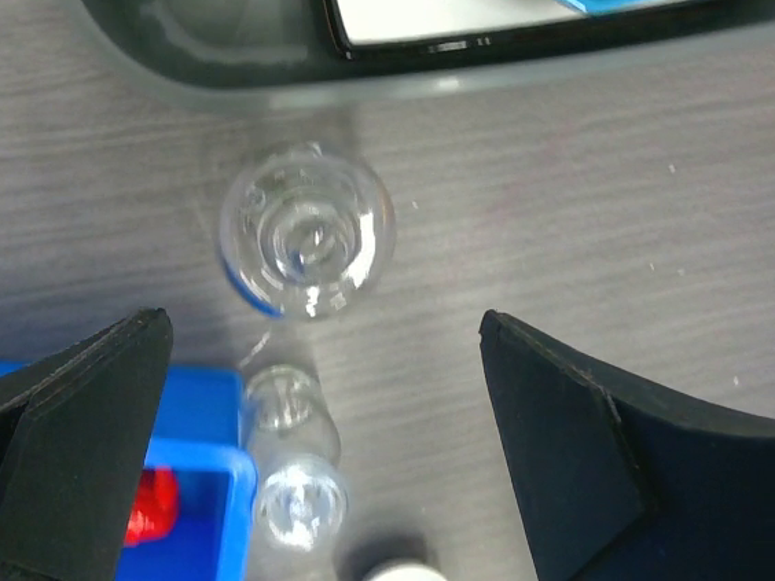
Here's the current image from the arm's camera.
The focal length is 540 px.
what's the forward distance to the tray @ [215, 25] from the fingertips along the tool axis
Approx. 0.158 meters

Does the blue bin @ [195, 442] appear on the left or right relative to the tool tip?
Left

left or right for the tray @ [215, 25]
Left

